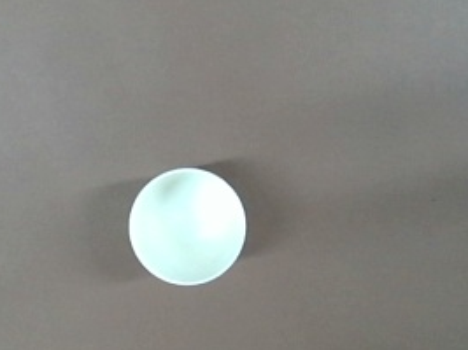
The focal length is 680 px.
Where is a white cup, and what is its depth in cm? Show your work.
Location: (186, 216)
Edge pixels: (130, 226), (244, 226)
Size in pixels = 244 − 130 = 114 px
Real size ≈ 7.6 cm
Distance = focal length × real size / size in pixels = 680 × 7.6 / 114 = 45.3 cm
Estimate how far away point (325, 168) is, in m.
0.522
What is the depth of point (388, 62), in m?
0.512
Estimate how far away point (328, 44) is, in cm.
51.3
